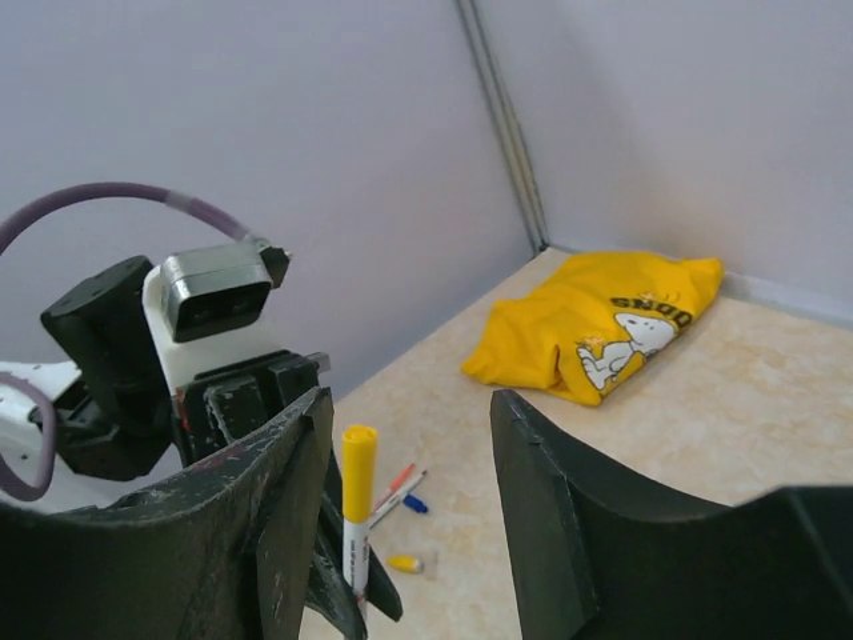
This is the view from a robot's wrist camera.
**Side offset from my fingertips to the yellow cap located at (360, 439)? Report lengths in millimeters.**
left: 19mm

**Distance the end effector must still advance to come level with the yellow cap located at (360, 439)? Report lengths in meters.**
~0.005m

